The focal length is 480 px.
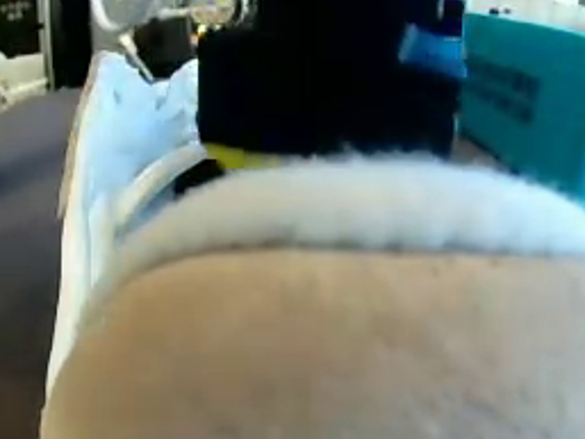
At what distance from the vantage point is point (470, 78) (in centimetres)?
48.6

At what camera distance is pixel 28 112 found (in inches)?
25.53

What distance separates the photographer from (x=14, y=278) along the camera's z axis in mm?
236

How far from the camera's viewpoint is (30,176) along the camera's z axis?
387 millimetres

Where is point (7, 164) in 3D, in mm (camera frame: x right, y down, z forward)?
(-285, -70, 426)

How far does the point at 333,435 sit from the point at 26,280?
0.811 feet

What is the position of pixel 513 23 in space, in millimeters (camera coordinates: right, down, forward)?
(199, -195, 392)

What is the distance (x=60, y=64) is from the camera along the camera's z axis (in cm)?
327.4

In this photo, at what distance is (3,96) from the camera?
10.714 feet

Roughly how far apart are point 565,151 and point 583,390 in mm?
354

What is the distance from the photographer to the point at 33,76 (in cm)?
382.8

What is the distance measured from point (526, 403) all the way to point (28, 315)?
22.7 centimetres

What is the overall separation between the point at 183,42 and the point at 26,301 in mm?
2519

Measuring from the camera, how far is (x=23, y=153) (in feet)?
1.483

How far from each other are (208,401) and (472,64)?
516mm

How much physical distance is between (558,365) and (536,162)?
384 mm

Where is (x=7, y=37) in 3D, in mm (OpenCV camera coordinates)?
(-2799, -1990, 3979)

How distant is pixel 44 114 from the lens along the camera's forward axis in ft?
2.021
